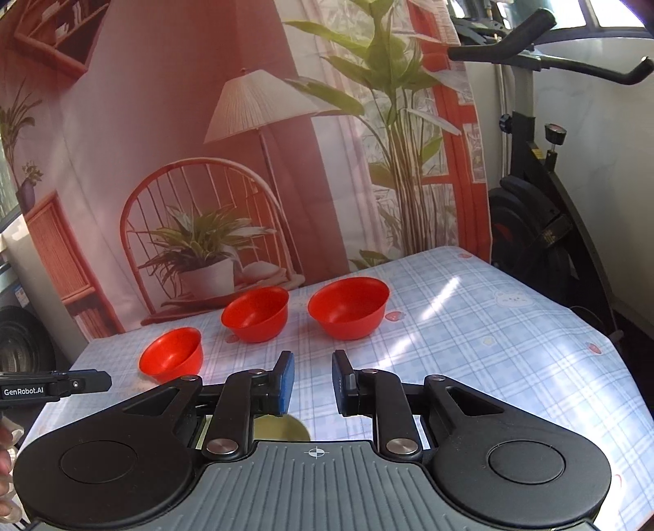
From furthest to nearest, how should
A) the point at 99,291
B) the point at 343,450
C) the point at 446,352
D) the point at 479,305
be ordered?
the point at 99,291
the point at 479,305
the point at 446,352
the point at 343,450

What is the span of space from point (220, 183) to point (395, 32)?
533mm

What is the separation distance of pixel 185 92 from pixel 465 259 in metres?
0.686

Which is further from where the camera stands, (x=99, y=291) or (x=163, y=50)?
(x=99, y=291)

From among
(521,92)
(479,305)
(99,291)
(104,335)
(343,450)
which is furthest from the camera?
(104,335)

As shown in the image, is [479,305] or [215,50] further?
[215,50]

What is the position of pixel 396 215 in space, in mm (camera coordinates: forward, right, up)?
(703, 192, 167)

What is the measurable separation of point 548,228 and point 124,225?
41.01 inches

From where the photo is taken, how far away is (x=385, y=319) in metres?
0.463

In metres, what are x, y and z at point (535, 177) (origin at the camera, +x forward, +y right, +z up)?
(0.584, 0.551, 0.269)

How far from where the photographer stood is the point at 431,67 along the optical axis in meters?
0.528

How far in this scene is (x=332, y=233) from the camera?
722mm

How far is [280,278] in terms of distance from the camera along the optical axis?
2.512 ft

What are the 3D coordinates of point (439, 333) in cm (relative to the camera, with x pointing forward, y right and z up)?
(40.0, 17.3, -6.8)

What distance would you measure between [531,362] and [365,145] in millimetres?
541

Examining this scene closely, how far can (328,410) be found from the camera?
0.343 m

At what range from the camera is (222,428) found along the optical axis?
62mm

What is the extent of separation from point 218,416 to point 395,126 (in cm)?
68.6

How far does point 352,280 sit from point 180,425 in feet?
1.443

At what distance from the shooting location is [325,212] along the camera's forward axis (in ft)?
2.282

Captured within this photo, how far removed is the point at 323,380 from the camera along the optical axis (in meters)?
0.390

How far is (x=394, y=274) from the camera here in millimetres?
579

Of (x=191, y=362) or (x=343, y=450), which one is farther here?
(x=191, y=362)
